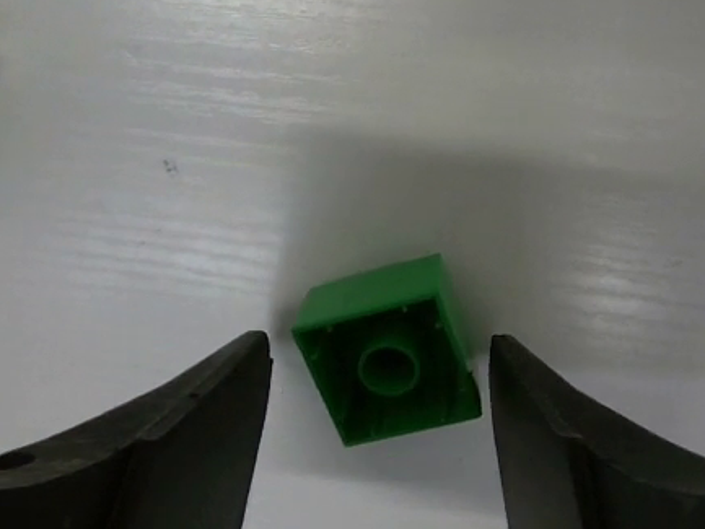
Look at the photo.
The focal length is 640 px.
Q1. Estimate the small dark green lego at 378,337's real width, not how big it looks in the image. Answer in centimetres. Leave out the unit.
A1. 3.2

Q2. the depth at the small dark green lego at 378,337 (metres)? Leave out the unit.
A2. 0.132

